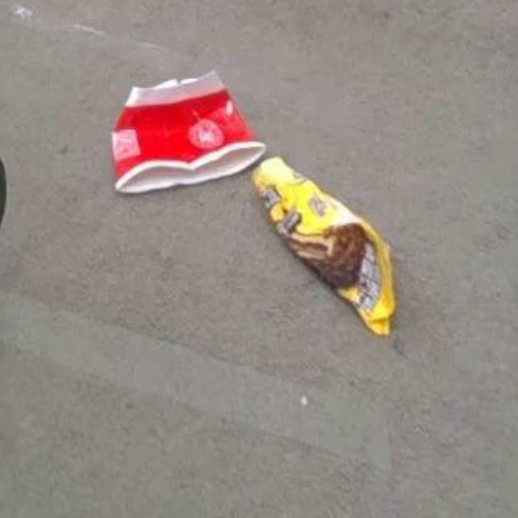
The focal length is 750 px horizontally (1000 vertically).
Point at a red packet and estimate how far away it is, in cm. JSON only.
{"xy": [179, 131], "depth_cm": 85.4}
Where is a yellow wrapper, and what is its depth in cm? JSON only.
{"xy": [339, 244], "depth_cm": 73.7}
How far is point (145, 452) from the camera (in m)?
0.58
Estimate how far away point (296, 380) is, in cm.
64.6
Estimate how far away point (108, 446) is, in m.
0.58
